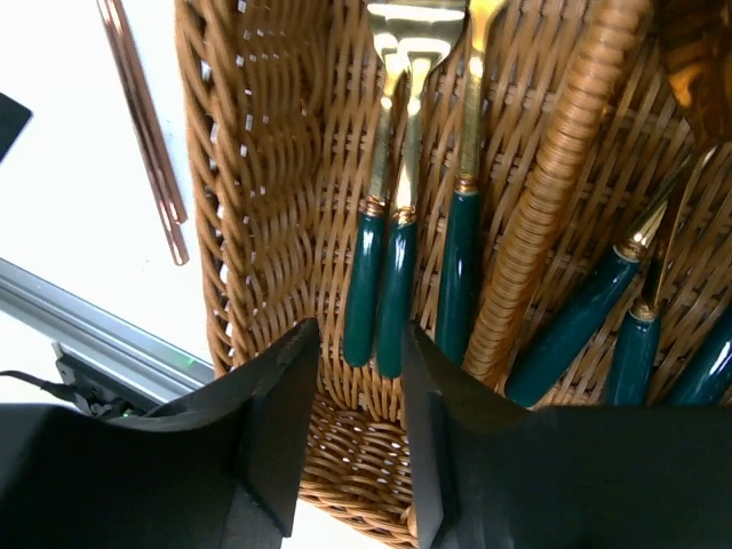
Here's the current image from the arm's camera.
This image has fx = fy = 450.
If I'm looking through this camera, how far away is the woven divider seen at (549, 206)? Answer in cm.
I'd estimate 10 cm.
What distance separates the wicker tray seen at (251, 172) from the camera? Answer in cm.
Looks like 15 cm.
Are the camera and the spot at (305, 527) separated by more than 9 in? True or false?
True.
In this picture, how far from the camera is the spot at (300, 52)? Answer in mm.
The camera is 148 mm from the spot at (300, 52).
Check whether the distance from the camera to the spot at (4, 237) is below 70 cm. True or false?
True.
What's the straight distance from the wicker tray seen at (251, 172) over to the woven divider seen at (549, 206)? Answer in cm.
Straight line: 10 cm.
